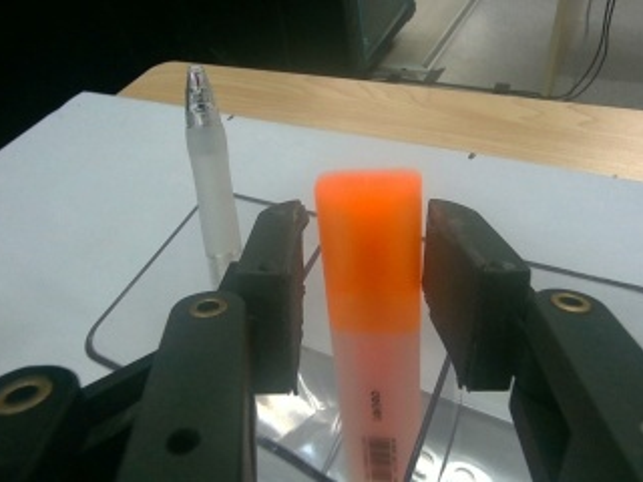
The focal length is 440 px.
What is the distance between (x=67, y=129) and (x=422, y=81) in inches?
57.44

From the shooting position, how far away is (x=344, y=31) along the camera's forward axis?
1.402m

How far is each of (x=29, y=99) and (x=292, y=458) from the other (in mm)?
962

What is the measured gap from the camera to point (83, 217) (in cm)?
31.8

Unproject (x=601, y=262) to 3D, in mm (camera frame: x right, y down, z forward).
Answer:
(140, 11, 213)

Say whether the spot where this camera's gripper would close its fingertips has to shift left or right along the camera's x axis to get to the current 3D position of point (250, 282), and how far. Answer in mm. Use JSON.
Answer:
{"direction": "left", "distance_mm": 24}

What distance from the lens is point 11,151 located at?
404mm

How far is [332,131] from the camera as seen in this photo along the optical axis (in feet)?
1.083

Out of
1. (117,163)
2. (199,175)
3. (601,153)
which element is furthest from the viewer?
(117,163)

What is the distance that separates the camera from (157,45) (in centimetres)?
118.3

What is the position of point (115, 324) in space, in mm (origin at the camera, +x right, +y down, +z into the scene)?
(-115, 47, 247)

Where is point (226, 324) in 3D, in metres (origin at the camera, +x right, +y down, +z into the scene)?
(-0.014, 0.012, 0.066)

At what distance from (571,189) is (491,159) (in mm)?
51

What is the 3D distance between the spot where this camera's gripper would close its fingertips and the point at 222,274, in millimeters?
51

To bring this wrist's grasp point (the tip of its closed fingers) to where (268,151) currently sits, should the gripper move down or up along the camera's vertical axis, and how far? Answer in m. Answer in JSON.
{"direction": "up", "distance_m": 0.074}

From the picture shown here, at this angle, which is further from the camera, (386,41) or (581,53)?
(386,41)

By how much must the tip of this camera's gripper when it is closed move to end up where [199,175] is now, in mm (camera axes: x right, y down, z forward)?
(-46, -25, 14)

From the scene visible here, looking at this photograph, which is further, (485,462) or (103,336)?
(103,336)

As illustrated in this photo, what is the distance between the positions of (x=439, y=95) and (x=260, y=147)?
16.2 centimetres

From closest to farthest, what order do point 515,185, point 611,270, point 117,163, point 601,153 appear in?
point 611,270 < point 515,185 < point 601,153 < point 117,163

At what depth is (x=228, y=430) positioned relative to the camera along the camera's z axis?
47 millimetres

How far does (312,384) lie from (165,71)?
0.438m

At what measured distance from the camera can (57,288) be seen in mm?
276

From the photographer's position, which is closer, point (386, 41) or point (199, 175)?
point (199, 175)

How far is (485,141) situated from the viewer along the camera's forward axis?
12.59 inches

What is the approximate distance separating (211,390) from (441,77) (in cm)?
177.4

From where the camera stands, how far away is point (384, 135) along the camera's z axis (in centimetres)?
34.8
